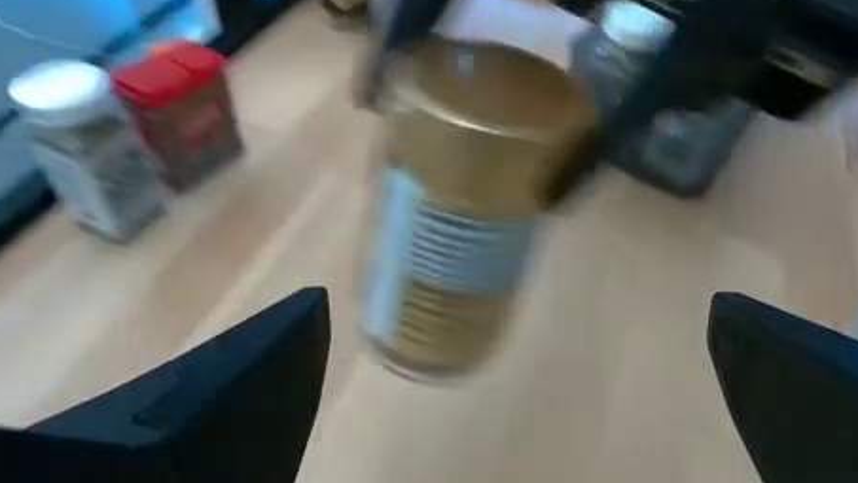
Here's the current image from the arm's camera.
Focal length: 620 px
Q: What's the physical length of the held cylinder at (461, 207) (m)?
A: Somewhere around 0.114 metres.
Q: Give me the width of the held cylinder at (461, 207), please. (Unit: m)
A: Best guess: 0.048 metres.
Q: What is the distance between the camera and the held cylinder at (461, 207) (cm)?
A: The depth is 16.6 centimetres.
